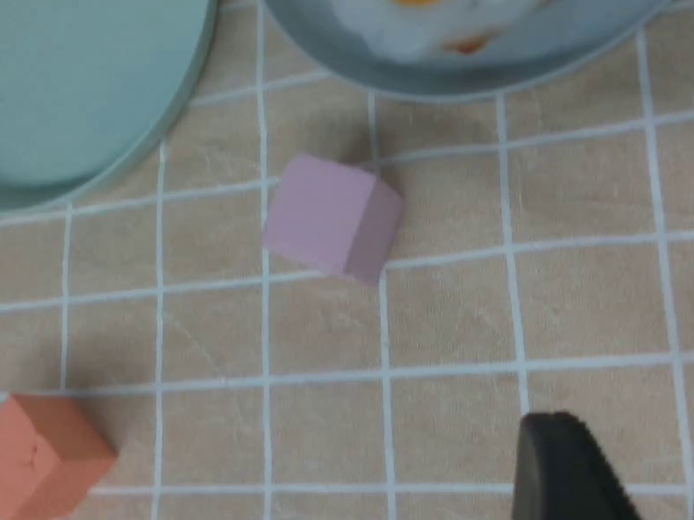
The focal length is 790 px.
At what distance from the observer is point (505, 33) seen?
0.959ft

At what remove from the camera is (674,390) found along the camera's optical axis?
25.3 cm

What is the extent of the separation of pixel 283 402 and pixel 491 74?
0.467 ft

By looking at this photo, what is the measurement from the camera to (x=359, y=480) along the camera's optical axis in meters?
0.28

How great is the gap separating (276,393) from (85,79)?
0.17m

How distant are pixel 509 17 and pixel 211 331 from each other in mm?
163

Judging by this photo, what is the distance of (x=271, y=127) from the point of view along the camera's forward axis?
0.33 m

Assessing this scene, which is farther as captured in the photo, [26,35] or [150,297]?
[26,35]

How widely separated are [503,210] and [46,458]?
19.0cm

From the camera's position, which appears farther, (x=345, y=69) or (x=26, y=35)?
(x=26, y=35)

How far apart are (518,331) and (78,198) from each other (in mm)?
202

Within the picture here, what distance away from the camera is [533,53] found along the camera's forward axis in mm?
288

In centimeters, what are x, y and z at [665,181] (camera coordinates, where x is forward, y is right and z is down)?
(26.8, 10.5, -2.6)

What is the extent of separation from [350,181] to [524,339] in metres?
0.08

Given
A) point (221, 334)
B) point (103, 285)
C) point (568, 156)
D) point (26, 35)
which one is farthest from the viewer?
point (26, 35)

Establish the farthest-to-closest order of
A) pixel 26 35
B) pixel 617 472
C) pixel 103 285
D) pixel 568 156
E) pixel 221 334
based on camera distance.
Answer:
pixel 26 35 > pixel 103 285 > pixel 221 334 > pixel 568 156 > pixel 617 472

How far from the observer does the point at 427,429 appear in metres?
0.28

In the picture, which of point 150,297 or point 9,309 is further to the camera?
point 9,309

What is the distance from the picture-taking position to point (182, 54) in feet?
1.13

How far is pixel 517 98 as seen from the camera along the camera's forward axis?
292 millimetres

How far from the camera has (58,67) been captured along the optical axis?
0.37 meters

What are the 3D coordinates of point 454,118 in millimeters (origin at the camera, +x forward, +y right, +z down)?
(298, 40, -52)

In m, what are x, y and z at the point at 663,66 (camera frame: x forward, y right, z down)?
(0.275, 0.107, -0.065)
